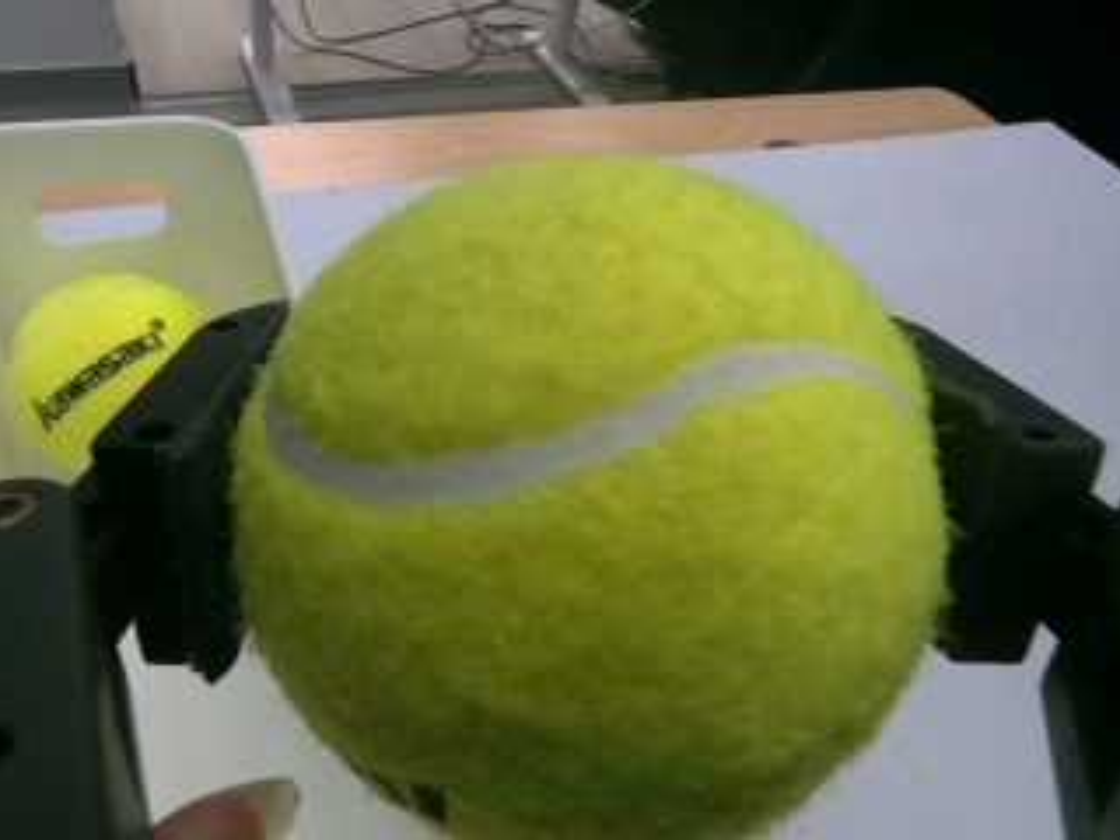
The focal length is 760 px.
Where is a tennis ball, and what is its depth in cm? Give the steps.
Location: (110, 323)
Endpoints: (25, 430), (145, 280)
Size in the image = √((145 − 25)² + (430 − 280)²) = 192 px
True size ≈ 5.8 cm
Distance = focal length × true size ÷ size in the image = 760 × 5.8 ÷ 192 = 23.0 cm
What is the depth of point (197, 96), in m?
1.69
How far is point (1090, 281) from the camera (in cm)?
46.9
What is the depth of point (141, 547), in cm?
7.9
